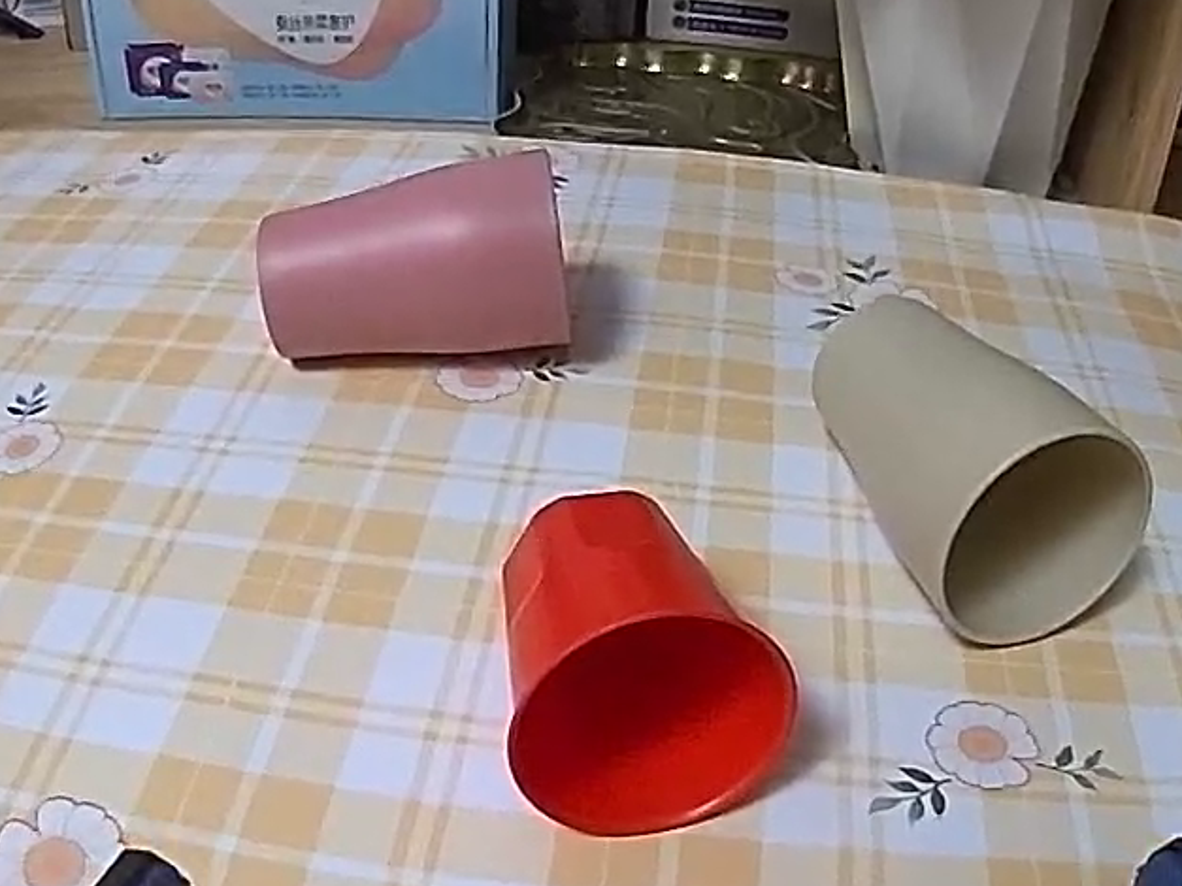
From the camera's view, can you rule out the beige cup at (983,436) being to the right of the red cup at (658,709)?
no

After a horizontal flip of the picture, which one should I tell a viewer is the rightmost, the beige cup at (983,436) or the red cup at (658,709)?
the red cup

